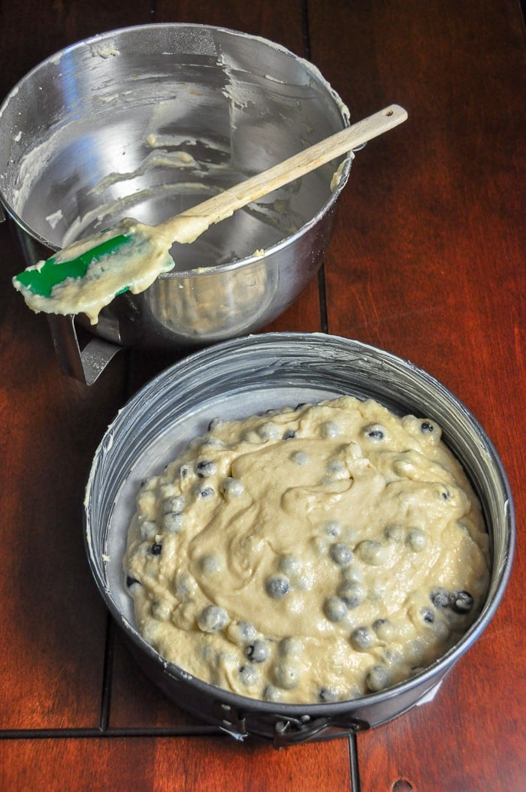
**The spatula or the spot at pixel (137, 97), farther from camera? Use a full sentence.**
Of the spatula and the spot at pixel (137, 97), the more remote from the camera is the spot at pixel (137, 97).

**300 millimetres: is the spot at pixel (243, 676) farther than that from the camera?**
Yes

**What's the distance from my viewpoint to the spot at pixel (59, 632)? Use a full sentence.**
The spot at pixel (59, 632) appears at a camera distance of 883 millimetres.

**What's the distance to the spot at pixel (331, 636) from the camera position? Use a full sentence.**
The spot at pixel (331, 636) sits 812 millimetres from the camera.

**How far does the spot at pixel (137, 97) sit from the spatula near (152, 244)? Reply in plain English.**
Straight-line distance, the spatula near (152, 244) to the spot at pixel (137, 97): 223 millimetres.

